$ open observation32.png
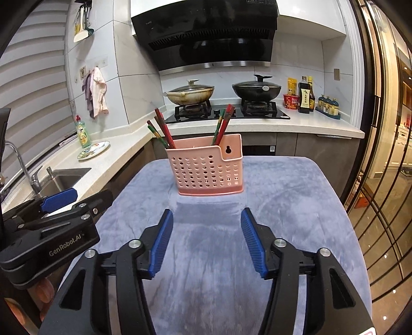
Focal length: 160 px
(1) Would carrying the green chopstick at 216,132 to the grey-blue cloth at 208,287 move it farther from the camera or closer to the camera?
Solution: Closer.
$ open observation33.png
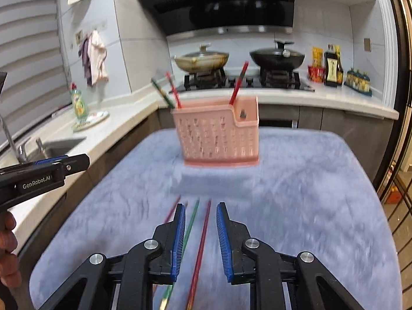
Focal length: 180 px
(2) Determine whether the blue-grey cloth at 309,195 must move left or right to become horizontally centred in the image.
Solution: Left.
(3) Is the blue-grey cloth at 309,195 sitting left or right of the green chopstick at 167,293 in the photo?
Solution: Right.
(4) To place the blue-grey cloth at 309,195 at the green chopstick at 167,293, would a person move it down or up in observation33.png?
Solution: Down.
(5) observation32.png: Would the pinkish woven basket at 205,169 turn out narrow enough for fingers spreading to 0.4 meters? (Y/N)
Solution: Y.
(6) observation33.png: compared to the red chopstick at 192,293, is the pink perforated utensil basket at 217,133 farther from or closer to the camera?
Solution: Farther.
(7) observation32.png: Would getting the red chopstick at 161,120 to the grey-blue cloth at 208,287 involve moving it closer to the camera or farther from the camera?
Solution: Closer.
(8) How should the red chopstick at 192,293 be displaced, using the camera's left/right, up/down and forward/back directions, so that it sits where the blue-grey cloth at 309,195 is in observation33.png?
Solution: Right by 0.220 meters; up by 0.112 meters; forward by 0.102 meters.
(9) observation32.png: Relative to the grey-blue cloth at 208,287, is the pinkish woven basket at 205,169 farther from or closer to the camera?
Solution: Farther.
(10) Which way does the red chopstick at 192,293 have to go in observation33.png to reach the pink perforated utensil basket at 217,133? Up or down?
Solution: Up.
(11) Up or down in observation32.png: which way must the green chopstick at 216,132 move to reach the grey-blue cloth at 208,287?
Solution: Down.
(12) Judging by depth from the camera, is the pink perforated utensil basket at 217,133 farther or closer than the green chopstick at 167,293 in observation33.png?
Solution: Farther.
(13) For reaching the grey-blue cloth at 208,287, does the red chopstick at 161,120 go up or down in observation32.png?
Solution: Down.
